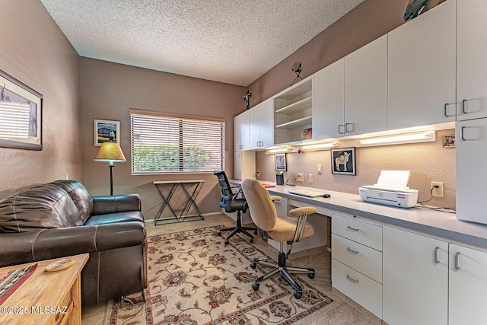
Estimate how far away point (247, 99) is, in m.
4.031
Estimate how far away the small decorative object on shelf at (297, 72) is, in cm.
274.8
